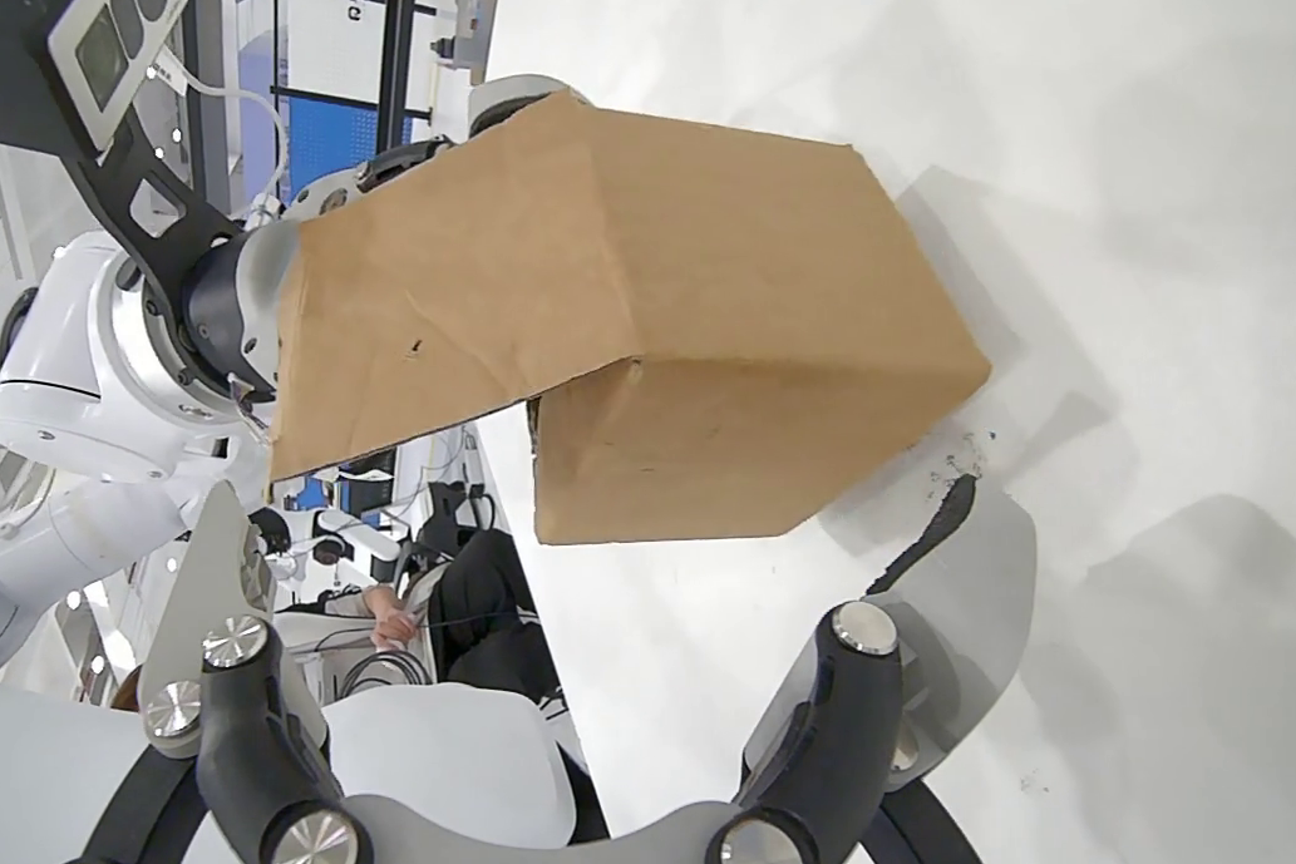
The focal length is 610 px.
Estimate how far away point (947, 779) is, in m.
0.146
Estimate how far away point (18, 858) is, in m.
0.326
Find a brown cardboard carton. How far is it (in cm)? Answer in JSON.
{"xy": [730, 326], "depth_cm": 11.2}
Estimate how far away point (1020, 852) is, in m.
0.128
